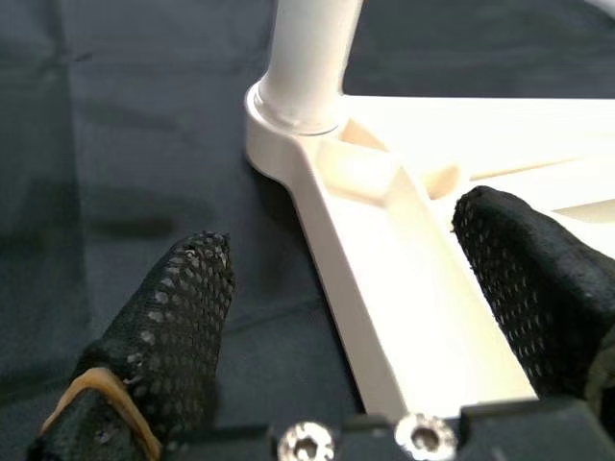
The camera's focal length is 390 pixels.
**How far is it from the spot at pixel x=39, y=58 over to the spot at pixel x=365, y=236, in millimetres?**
Approx. 237 mm.

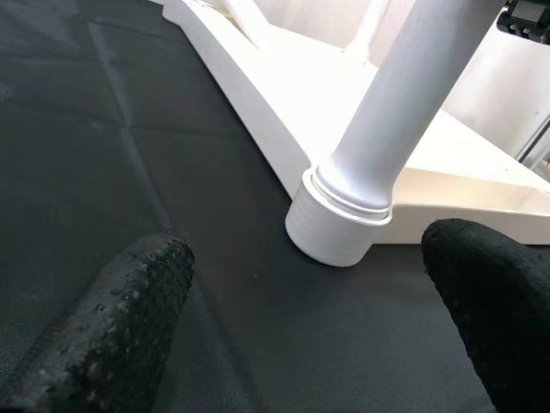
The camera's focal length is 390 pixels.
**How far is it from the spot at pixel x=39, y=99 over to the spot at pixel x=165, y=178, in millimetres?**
Approx. 105 mm.

